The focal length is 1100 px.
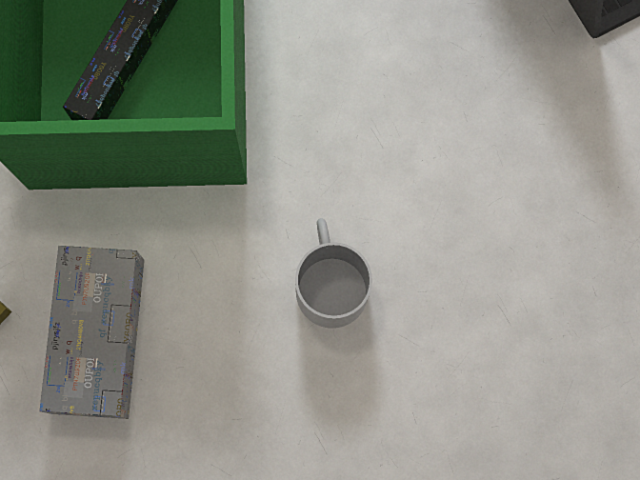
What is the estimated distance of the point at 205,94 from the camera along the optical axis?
1344mm

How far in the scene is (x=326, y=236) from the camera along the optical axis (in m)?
1.235

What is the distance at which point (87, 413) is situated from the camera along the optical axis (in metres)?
1.210

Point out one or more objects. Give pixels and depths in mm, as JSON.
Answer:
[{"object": "box", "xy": [122, 49], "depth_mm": 1303}, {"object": "mug", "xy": [332, 282], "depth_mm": 1298}]

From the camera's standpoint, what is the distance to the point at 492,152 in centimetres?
133.6

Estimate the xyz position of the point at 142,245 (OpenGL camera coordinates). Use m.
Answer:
(-0.210, -0.006, -1.308)

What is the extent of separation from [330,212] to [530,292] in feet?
0.836

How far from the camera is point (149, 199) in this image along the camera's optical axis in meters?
1.320

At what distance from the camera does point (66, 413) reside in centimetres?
122.6

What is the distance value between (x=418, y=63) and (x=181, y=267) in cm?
38.3

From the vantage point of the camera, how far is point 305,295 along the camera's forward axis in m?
1.294

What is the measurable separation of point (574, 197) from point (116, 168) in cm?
54.3

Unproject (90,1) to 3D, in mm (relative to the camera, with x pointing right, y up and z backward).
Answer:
(-283, 295, -1367)

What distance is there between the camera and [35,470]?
125.4 cm

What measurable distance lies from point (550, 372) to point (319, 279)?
29.1 cm
